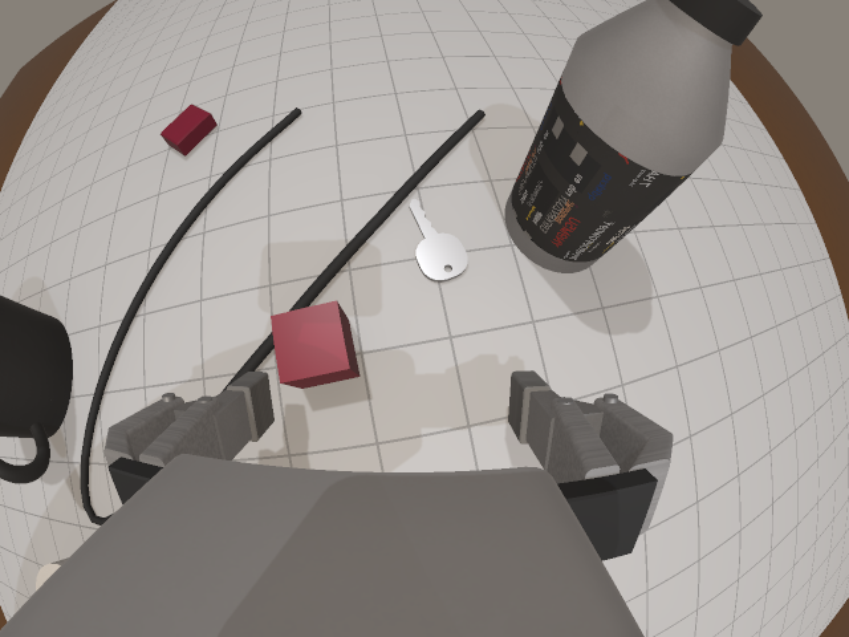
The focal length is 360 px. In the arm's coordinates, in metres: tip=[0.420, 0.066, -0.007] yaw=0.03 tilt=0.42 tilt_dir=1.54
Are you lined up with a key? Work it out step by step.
Key: at (437, 250)
Where the gripper would land: (391, 402)
Offset right in the picture ≈ 0.022 m
Offset up in the picture ≈ 0.072 m
Picture right, in the arm's axes = (cos(yaw), sin(yaw)) = (cos(0.03), sin(0.03)) = (1.000, 0.030)
Picture up, in the arm's axes = (-sin(yaw), cos(yaw)) = (-0.030, 1.000)
Move = offset right · picture right + offset up · picture up = 0.022 · (1.000, 0.030) + 0.072 · (-0.030, 1.000) = (0.020, 0.073) m
New position = tip + move = (0.420, 0.066) + (0.020, 0.073) = (0.440, 0.139) m
Length of the move = √(0.020² + 0.073²) = 0.076 m
Lined up (within 0.02 m)? 0.076 ≥ 0.02, so no
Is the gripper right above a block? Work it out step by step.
Block: at (315, 345)
Where the gripper would land: (391, 402)
Offset right in the picture ≈ -0.027 m
Offset up in the picture ≈ 0.020 m
Picture right, in the arm's axes = (cos(yaw), sin(yaw)) = (cos(0.03), sin(0.03)) = (1.000, 0.030)
Picture up, in the arm's axes = (-sin(yaw), cos(yaw)) = (-0.030, 1.000)
Move = offset right · picture right + offset up · picture up = -0.027 · (1.000, 0.030) + 0.020 · (-0.030, 1.000) = (-0.028, 0.019) m
New position = tip + move = (0.420, 0.066) + (-0.028, 0.019) = (0.392, 0.085) m
Length of the move = √((-0.028)² + 0.019²) = 0.034 m
Lined up (within 0.02 m)? 0.034 ≥ 0.02, so no
